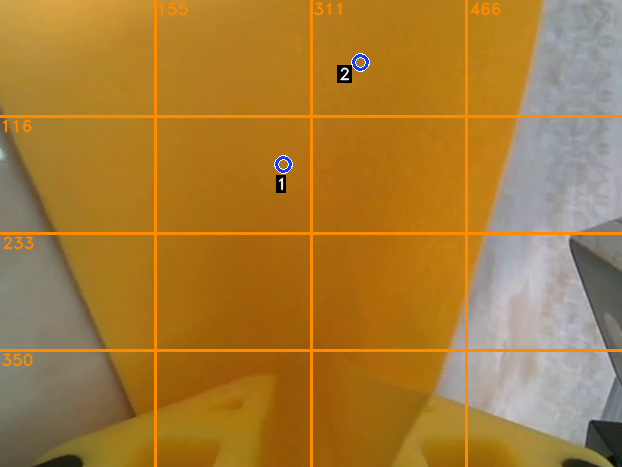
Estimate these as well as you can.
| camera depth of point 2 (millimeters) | 120 |
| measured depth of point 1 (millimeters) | 103 |
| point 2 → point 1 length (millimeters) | 35 |
